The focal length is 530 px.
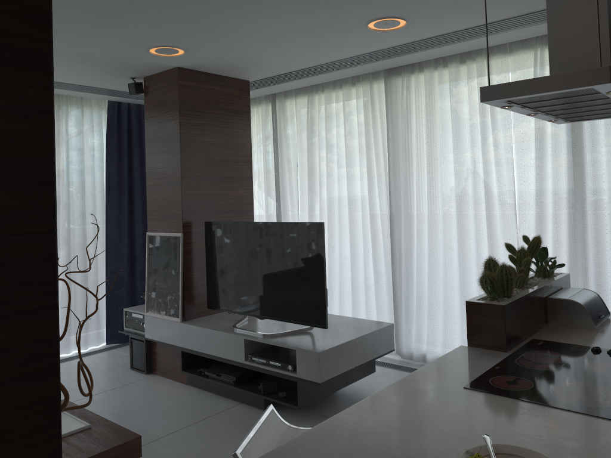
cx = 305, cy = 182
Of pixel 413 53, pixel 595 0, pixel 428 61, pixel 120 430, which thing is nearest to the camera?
pixel 595 0

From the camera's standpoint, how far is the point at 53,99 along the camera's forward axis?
301mm

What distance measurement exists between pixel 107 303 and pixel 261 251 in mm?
2507

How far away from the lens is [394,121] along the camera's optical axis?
464 centimetres

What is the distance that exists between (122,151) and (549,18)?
4499mm

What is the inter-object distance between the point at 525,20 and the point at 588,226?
1.48 m

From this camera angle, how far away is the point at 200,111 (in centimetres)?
441

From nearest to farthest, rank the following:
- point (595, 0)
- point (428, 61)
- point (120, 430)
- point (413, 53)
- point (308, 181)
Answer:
1. point (595, 0)
2. point (120, 430)
3. point (413, 53)
4. point (428, 61)
5. point (308, 181)

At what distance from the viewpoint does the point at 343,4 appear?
3.01m

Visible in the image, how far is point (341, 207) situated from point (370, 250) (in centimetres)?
50

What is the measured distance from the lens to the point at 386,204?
15.6 ft

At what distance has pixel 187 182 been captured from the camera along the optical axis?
14.0 feet

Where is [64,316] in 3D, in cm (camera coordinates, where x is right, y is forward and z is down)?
(-236, 515, 131)

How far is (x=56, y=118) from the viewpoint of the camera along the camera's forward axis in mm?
5150

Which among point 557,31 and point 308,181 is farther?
point 308,181

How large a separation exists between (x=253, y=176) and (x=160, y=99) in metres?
1.69

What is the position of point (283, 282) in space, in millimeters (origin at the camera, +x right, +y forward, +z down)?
(-153, 3704, 710)

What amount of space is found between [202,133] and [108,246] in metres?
1.95

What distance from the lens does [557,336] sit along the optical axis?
8.14 feet

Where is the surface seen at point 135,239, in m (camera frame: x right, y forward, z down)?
(-1.85, 5.73, 0.63)

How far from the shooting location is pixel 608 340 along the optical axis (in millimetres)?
2393

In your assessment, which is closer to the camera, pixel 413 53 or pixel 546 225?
pixel 546 225

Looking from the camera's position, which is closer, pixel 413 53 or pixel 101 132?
pixel 413 53
